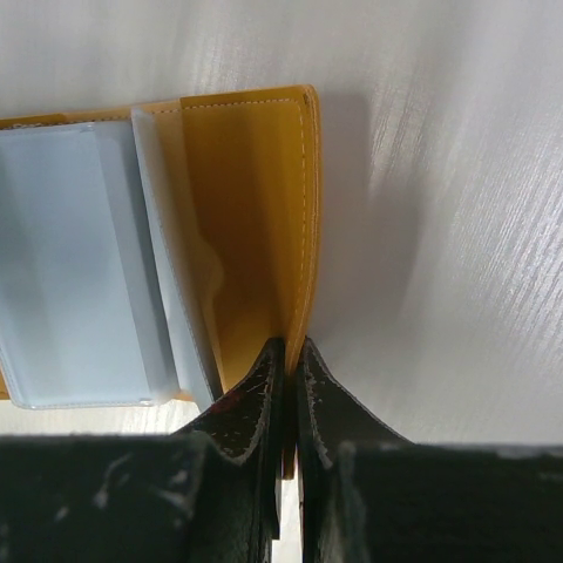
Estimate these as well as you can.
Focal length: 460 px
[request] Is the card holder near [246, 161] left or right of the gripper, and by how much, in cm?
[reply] Left 1.3 cm
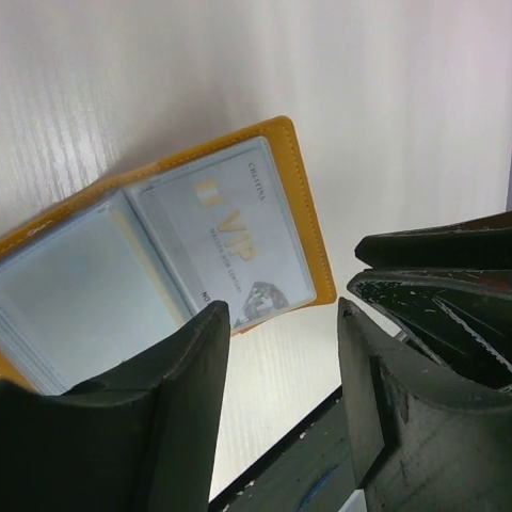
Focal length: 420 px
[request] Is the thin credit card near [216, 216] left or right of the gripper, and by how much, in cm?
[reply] Left 3.0 cm
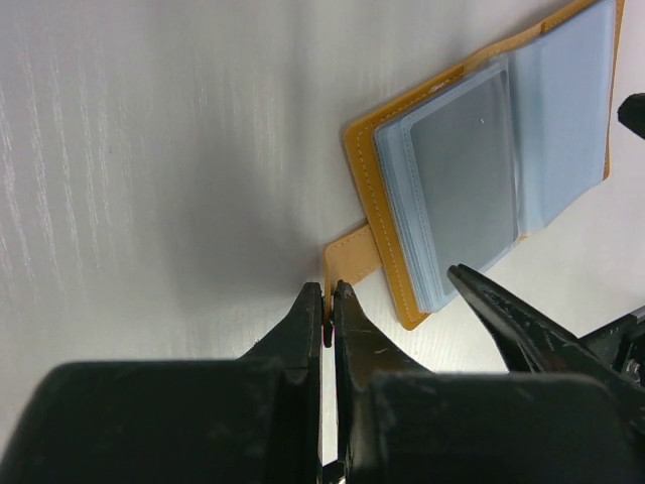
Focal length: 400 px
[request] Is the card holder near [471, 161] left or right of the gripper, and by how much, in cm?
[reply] Right 5.8 cm
